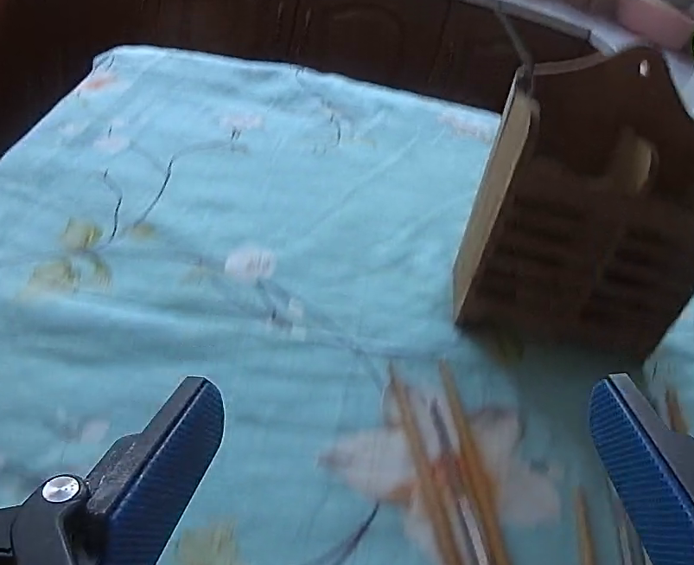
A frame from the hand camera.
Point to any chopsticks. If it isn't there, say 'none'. 480,542
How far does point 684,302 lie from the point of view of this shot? 11 inches
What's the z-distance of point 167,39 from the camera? 47 inches
